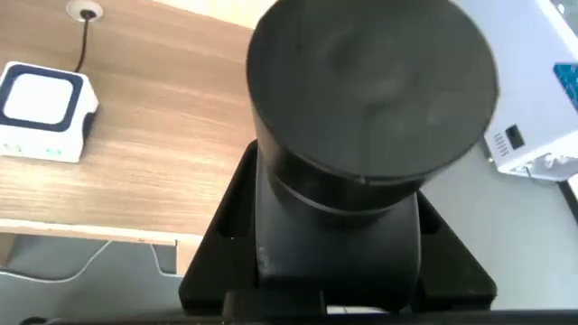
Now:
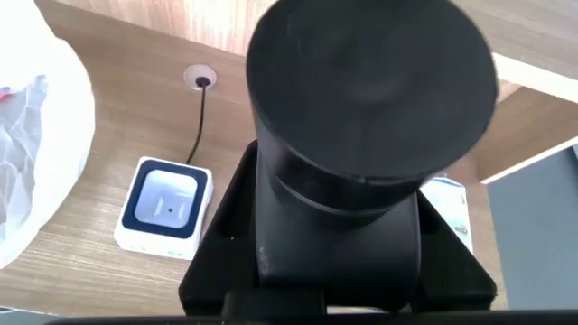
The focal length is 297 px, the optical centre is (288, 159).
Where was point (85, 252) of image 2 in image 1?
out of view
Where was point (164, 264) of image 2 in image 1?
[46, 168]
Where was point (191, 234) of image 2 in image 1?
[68, 128]
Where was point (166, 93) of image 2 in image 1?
[46, 20]
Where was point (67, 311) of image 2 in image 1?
out of view
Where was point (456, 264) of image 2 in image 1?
on the gripper
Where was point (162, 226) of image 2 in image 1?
[35, 122]
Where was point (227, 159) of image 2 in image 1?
[114, 81]
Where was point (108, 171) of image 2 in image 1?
out of view
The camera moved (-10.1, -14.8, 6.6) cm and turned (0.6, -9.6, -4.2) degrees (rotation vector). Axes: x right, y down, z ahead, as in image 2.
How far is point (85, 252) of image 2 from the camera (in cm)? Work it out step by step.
Same point in image 1: out of view, so can't triangulate
Depth: about 38.0 cm
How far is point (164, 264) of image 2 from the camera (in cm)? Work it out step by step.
Same point in image 1: (46, 168)
Lens distortion: small
With the camera's turn undone = (46, 168) rotated by (-0.6, 9.6, 4.2) degrees = (119, 156)
Parallax in y = 156 - 264 = -108 px
Pixels from centre = 156 - 159 = -3 px
Depth = (focal length * move down - pixels from centre * move ahead) / parallax = (297 * (-14.8) - (-3) * 6.6) / (-108) = (-4395.6 - (-19.8)) / (-108) = -4375.8 / (-108) = 40.5 cm
